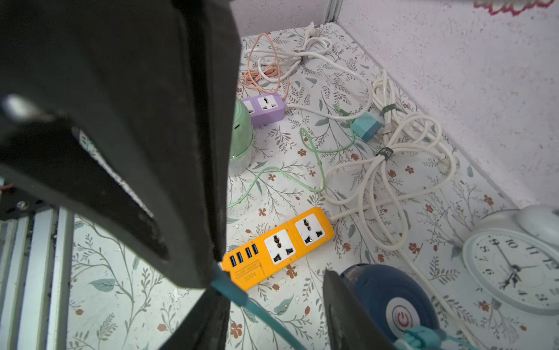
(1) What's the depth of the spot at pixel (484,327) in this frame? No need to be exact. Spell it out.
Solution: Twenty-seven centimetres
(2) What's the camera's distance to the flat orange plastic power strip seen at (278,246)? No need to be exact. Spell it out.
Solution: Twenty-seven centimetres
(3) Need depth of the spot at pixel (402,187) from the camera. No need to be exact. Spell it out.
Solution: Thirty-six centimetres
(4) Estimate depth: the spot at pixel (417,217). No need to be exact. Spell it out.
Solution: Thirty-four centimetres
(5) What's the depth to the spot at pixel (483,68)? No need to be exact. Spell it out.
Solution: Thirty-eight centimetres
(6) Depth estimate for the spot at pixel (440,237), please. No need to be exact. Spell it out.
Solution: Thirty-two centimetres
